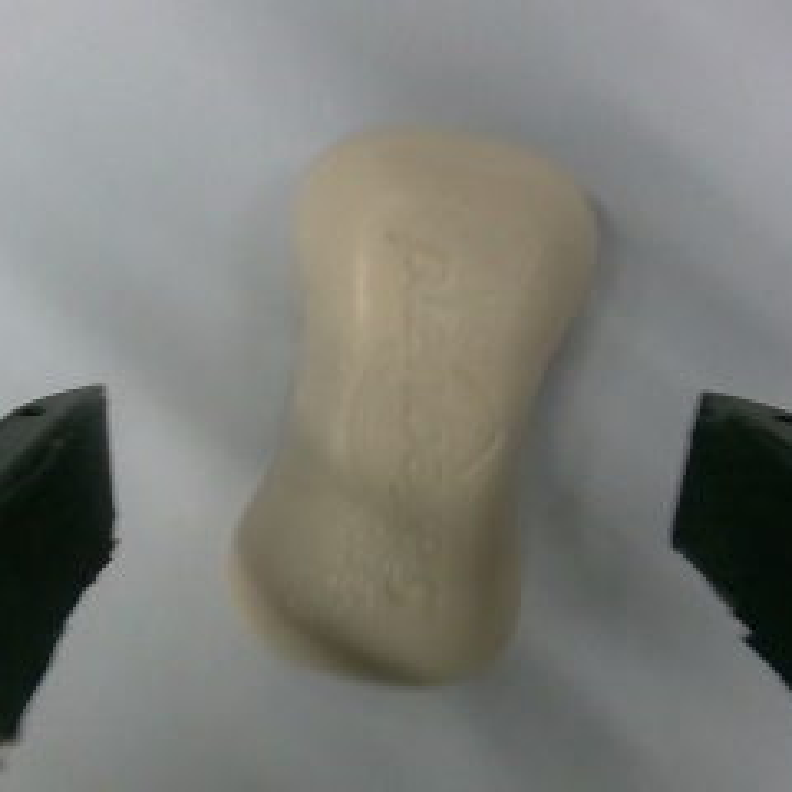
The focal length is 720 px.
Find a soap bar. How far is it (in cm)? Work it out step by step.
Position in the image: (424, 404)
Edges: (367, 672), (465, 132)
Size in pixels = √((465 − 367)² + (672 − 132)²) = 549 px
Physical size ≈ 9.2 cm
Distance = focal length × physical size / size in pixels = 720 × 9.2 / 549 = 12.1 cm
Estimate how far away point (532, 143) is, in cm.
14.0
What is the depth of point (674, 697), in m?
0.149
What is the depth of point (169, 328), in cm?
14.3
